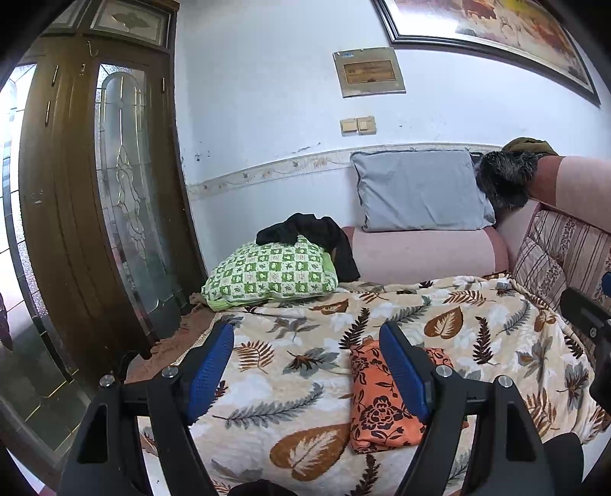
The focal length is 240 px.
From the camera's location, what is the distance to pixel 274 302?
0.892 meters

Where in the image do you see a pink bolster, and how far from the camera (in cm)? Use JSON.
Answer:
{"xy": [423, 256], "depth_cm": 85.5}

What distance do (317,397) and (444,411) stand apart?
1.583ft

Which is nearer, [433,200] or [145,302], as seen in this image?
[433,200]

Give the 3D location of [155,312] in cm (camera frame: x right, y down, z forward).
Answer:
(-79.9, 26.8, 105.5)

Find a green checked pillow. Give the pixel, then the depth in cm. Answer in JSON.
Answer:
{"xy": [267, 276], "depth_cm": 84.9}

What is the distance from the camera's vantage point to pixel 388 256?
2.951ft

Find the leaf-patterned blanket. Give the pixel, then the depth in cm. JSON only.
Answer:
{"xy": [290, 381], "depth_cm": 51.8}

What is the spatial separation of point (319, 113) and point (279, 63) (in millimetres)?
417

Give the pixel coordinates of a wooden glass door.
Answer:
[95, 214]

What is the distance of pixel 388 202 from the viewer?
95.7 centimetres

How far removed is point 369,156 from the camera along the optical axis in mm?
975

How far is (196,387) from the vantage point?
7.0cm

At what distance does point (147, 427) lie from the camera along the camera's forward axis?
14.64 inches

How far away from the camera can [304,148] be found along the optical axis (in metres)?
1.112

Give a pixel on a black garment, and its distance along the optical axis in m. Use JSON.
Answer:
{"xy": [316, 236], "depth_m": 0.984}

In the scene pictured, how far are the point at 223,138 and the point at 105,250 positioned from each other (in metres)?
0.906

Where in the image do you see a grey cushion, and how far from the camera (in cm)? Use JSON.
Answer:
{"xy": [419, 194], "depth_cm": 91.1}

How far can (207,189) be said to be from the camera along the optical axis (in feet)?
4.390

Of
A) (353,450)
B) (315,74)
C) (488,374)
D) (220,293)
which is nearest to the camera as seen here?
(353,450)

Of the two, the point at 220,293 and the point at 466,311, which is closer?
the point at 466,311

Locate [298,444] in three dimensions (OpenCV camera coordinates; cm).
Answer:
(-1.2, 34.8, 34.8)

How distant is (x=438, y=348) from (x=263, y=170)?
1.162 m
